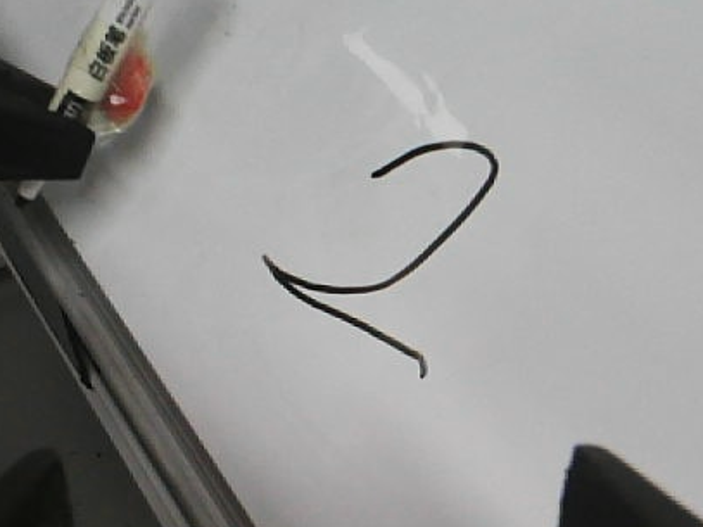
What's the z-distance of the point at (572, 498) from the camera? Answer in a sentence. From the viewpoint of this photo, the point at (572, 498) is 0.109 metres away.
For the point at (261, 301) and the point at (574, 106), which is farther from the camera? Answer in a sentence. Between the point at (261, 301) and the point at (574, 106), the one lying at greater depth is the point at (261, 301).
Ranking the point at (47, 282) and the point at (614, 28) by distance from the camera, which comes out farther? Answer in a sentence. In terms of distance to the camera, between the point at (47, 282) and the point at (614, 28) the larger belongs to the point at (47, 282).
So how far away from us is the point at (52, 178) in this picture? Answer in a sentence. Measured from the camera, the point at (52, 178) is 0.309 metres away.
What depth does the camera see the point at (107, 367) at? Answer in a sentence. Along the camera's viewing axis, the point at (107, 367) is 0.339 metres out.
